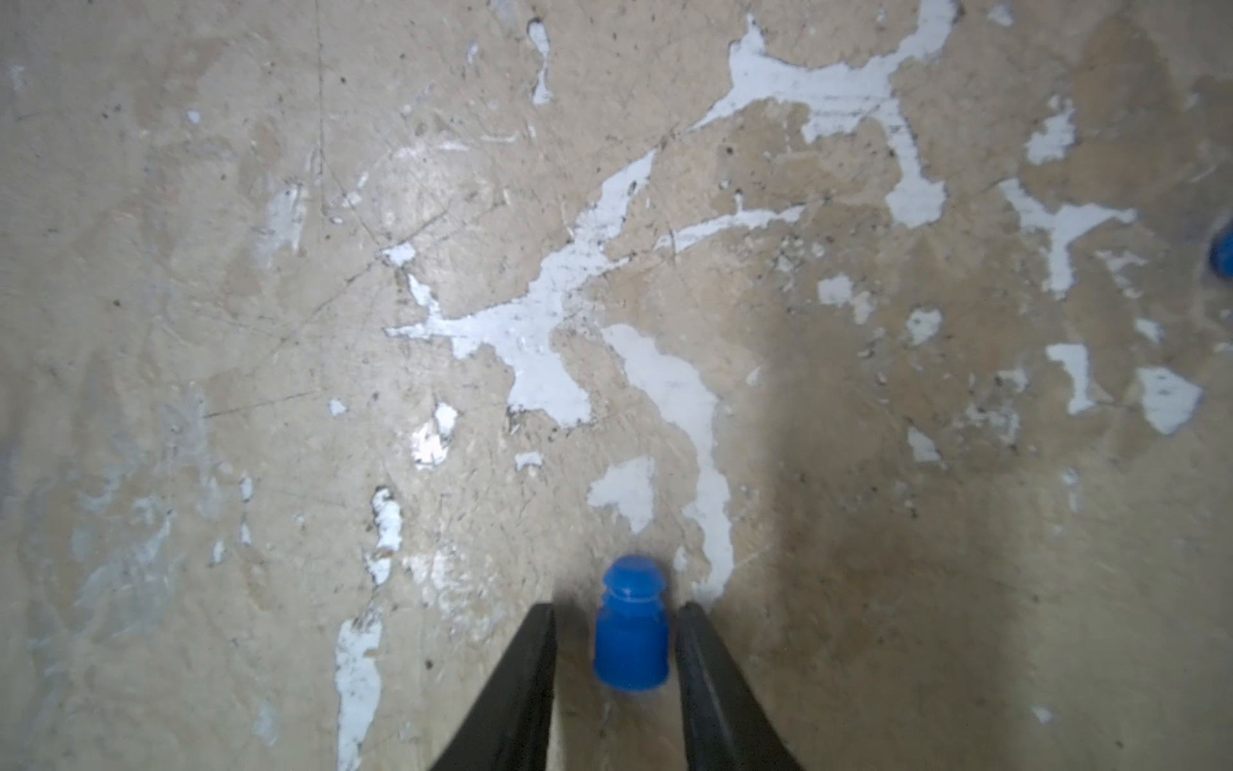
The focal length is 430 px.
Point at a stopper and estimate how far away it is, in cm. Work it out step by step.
Position in the image: (632, 634)
Edges: (595, 622), (668, 624)
Apparent size = sqrt((668 - 595)**2 + (624 - 622)**2) = 73 px
True size ~ 1.5 cm
Depth = focal length * true size / apparent size = 430 * 1.5 / 73 = 8.8 cm
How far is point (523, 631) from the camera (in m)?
0.083
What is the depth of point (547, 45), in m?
0.100
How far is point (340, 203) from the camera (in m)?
0.100
